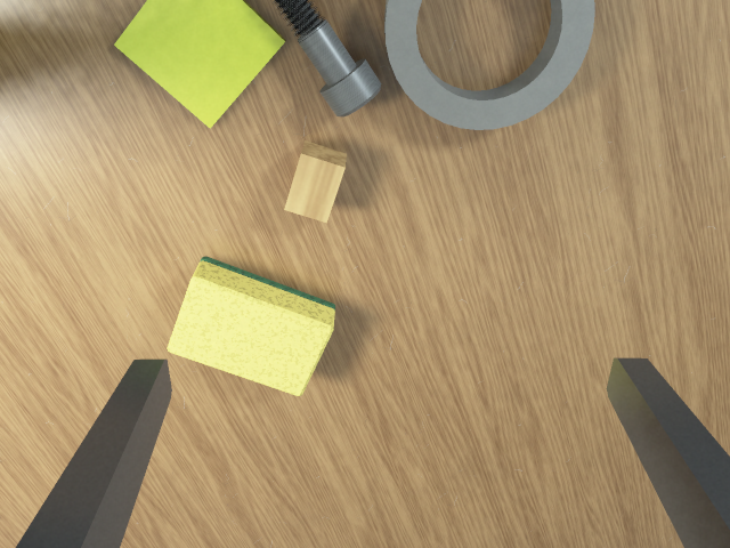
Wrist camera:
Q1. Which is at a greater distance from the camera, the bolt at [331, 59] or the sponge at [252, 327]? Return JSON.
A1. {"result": "sponge"}

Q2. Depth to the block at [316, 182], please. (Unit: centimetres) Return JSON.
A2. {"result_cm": 38.4}

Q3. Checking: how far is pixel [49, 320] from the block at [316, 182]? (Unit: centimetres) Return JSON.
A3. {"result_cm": 22.6}

